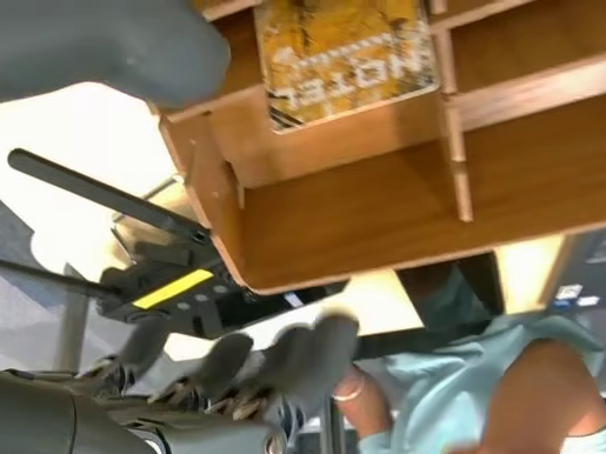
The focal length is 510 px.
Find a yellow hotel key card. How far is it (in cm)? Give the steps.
Location: (337, 53)
Edges: (262, 67), (431, 41)
Size in pixels = √((431 - 262)² + (67 - 41)²) = 171 px
Physical size ≈ 5.4 cm
Depth = focal length × physical size / size in pixels = 510 × 5.4 / 171 = 16.1 cm
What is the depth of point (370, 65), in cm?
16.1
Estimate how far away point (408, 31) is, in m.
0.158
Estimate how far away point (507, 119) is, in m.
0.221
